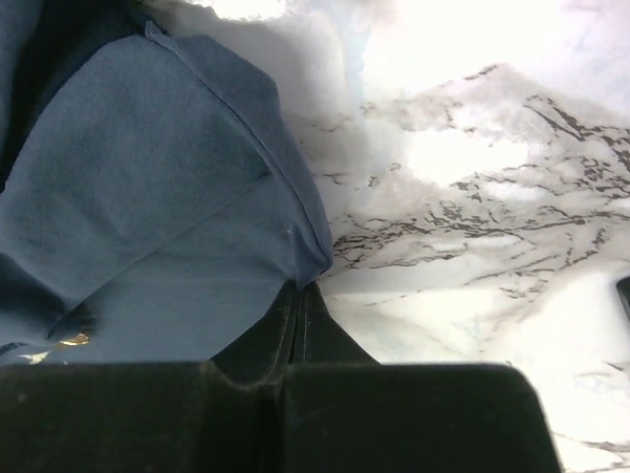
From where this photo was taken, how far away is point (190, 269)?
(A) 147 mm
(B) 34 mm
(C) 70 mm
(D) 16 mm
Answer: A
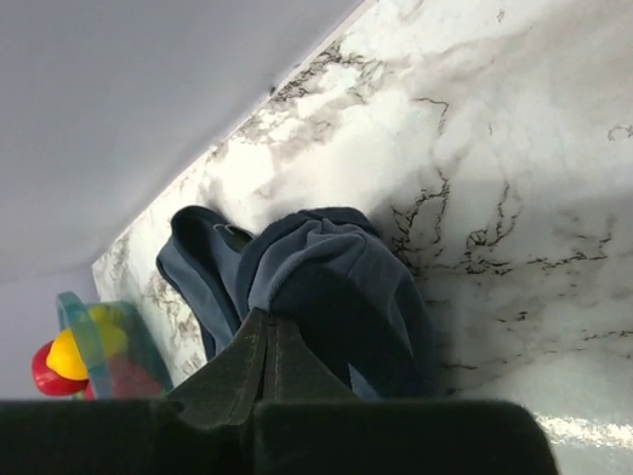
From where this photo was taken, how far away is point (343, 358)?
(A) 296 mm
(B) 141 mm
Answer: B
